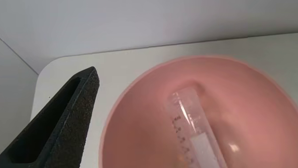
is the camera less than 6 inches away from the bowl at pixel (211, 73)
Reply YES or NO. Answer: NO.
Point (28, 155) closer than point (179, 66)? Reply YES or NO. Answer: YES.
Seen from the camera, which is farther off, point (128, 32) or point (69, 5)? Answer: Point (128, 32).
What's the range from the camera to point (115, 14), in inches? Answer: Roughly 11.0 inches.
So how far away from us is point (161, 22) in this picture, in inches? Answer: Roughly 11.5 inches.
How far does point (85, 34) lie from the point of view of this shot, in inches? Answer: Roughly 12.0 inches.
